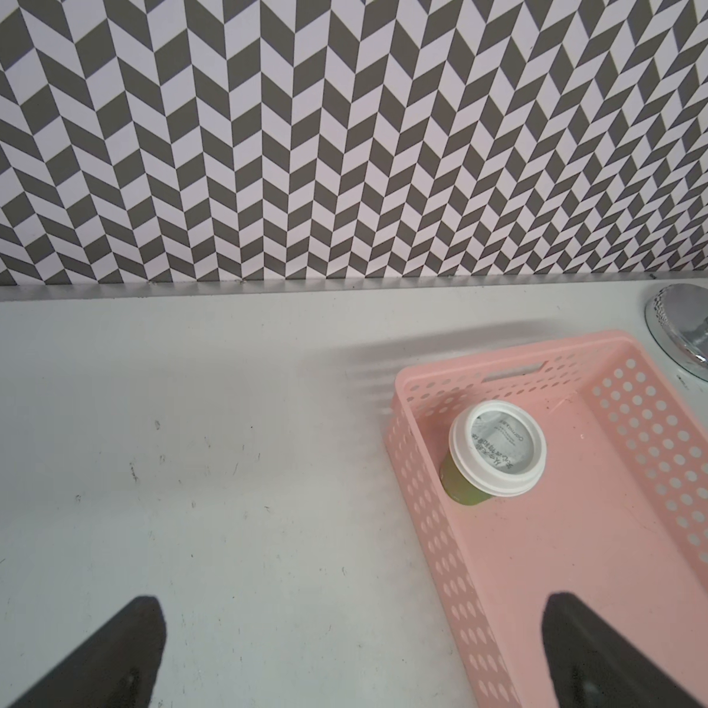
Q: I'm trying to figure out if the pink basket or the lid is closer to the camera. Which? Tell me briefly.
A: The lid, I think.
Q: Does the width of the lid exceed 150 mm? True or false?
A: false
